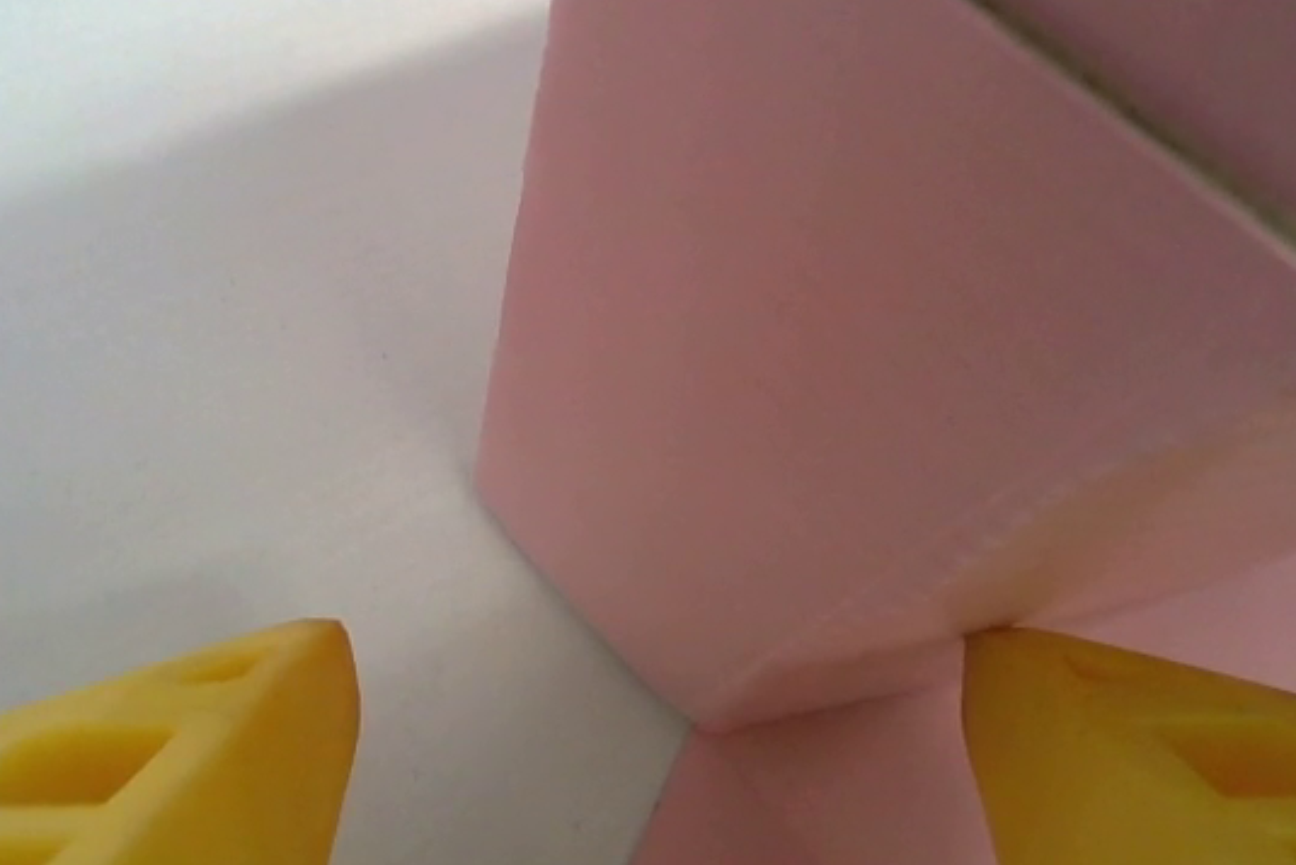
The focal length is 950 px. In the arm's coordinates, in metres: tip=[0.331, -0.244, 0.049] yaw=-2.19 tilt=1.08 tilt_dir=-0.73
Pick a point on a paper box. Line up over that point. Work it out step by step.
Paper box: at (975, 56)
Going straight down, the gripper lands at: (628, 729)
Error right in the image ≈ 0.003 m
Error up in the image ≈ 0.015 m
Image right, in the arm's axes = (cos(yaw), sin(yaw)) = (cos(-2.19), sin(-2.19)) = (-0.580, -0.814)
Image up, in the arm's axes = (-sin(yaw), cos(yaw)) = (0.814, -0.580)
Move = error right × image right + error up × image up = 0.003 × (-0.580, -0.814) + 0.015 × (0.814, -0.580) = (0.010, -0.011) m
Goal = tip + move = (0.331, -0.244) + (0.010, -0.011) = (0.341, -0.255) m
Length of the move = √(0.010² + (-0.011)²) = 0.015 m
Already lined up (within 0.02 m)? 0.015 < 0.02, so yes
